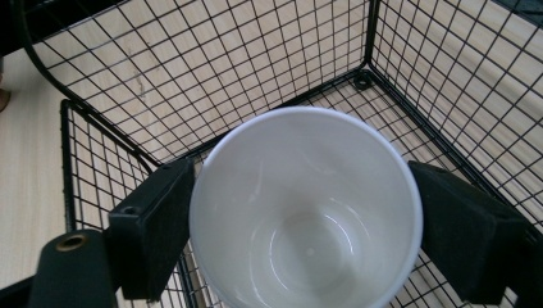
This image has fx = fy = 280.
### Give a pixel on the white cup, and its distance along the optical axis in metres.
(306, 212), 0.124 meters

